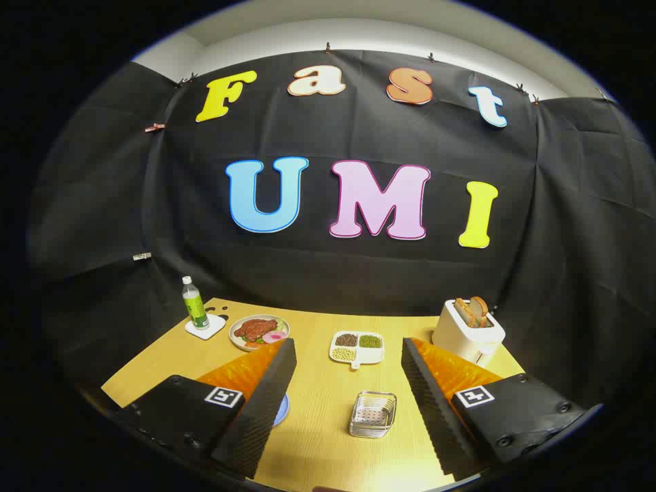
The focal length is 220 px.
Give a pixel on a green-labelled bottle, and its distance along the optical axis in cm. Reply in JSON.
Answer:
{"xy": [194, 305], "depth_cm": 63.8}

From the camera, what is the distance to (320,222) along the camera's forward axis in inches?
32.66

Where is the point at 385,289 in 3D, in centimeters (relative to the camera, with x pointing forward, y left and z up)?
(86.3, -22.7, -20.0)

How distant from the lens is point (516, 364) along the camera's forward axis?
0.380 m

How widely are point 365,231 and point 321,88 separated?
727 mm

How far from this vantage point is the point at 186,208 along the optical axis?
85.0 cm

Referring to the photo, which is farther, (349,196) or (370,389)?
(349,196)

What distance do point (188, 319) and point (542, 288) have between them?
5.285ft

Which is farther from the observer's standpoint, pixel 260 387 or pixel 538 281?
pixel 538 281

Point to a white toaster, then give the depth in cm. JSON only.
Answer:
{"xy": [468, 329], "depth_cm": 41.3}

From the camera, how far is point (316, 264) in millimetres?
863

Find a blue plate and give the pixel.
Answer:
(282,410)

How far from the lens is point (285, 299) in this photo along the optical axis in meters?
0.907

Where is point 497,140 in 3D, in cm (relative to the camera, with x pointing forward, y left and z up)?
(69.8, -75.7, 58.2)

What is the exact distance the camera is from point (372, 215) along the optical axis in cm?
81.0

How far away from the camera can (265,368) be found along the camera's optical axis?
103mm

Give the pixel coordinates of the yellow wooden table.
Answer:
[320, 438]

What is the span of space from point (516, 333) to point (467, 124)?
4.026 ft

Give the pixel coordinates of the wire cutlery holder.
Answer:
(374, 415)

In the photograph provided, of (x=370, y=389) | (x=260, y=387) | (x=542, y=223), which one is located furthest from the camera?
(x=542, y=223)

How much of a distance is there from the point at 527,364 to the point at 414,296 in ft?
2.904

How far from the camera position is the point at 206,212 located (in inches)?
33.43
